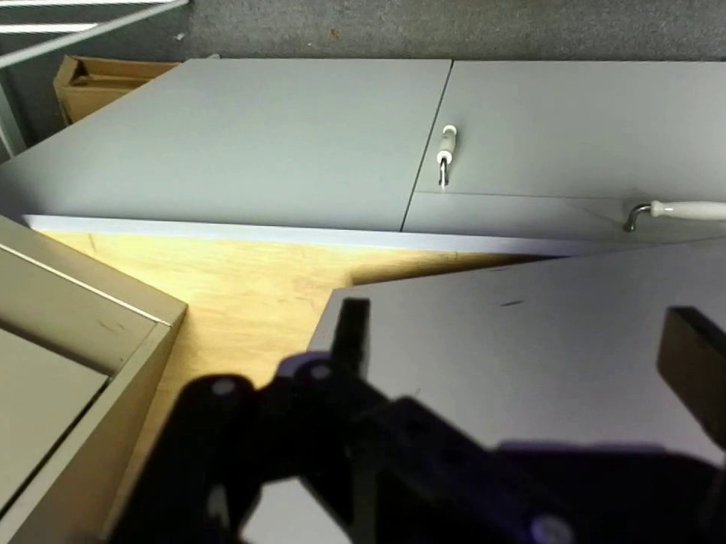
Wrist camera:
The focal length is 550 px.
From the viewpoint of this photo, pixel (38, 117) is 161.0 centimeters away.
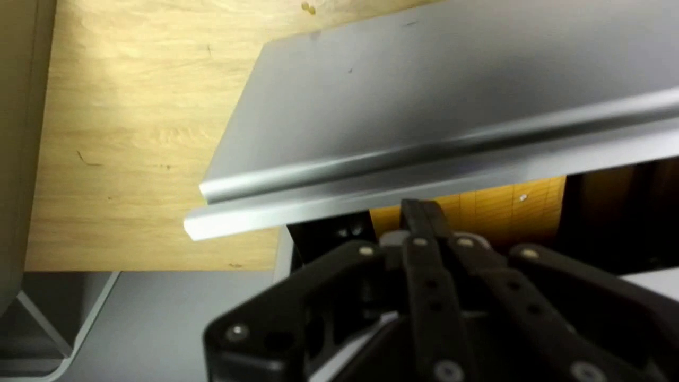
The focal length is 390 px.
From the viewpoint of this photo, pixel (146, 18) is 48.9 centimeters away.
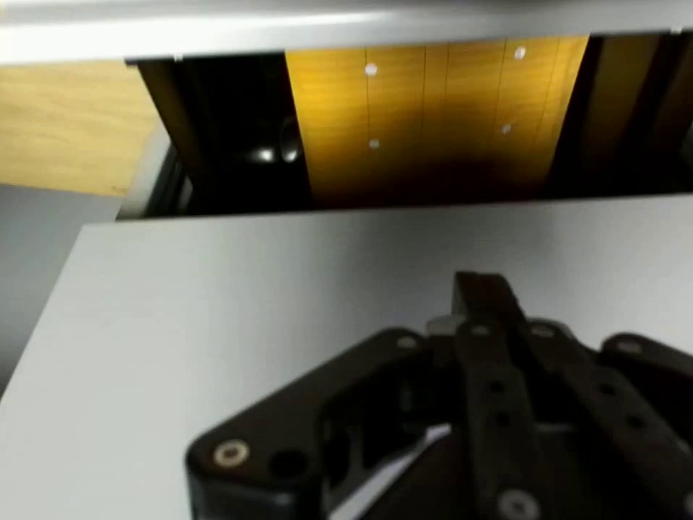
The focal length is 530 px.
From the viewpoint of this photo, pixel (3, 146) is 69.2 centimeters away.
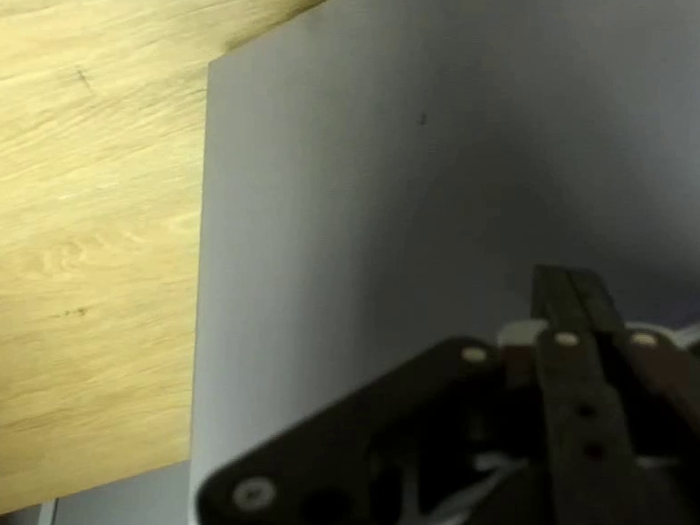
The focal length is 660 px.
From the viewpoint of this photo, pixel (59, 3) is 40.0 centimeters away.
